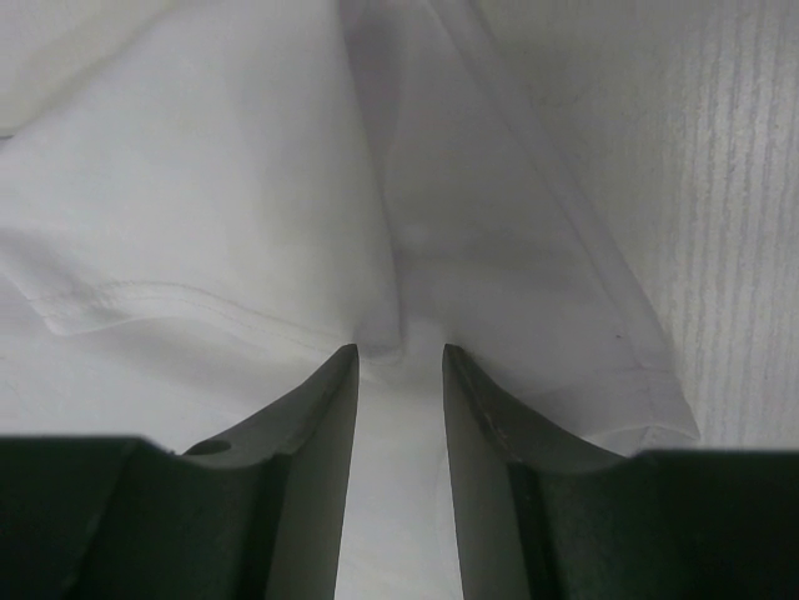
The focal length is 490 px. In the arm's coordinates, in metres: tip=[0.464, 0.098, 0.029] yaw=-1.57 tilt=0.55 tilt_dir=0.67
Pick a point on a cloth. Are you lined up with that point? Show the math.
Cloth: pixel (281, 181)
Going straight down, the gripper lands at: (412, 341)
Gap right in the image ≈ -0.038 m
Gap up in the image ≈ 0.052 m
Image right, in the arm's axes = (cos(yaw), sin(yaw)) = (cos(-1.57), sin(-1.57)) = (0.001, -1.000)
Image up, in the arm's axes = (-sin(yaw), cos(yaw)) = (1.000, 0.001)
Move = gap right × image right + gap up × image up = -0.038 × (0.001, -1.000) + 0.052 × (1.000, 0.001) = (0.052, 0.038) m
Target = tip + move = (0.464, 0.098) + (0.052, 0.038) = (0.516, 0.136) m
Distance to move = √(0.052² + 0.038²) = 0.064 m
Lined up (within 0.02 m)? 0.064 ≥ 0.02, so no
